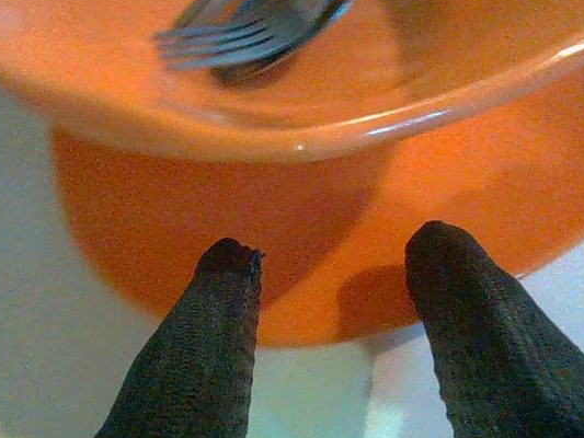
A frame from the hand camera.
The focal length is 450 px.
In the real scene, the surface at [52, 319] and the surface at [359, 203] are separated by 0.09 m, point to point.
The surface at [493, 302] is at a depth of 0.07 m.
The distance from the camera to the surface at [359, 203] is 0.12 m.
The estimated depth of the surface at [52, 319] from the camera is 0.12 m.
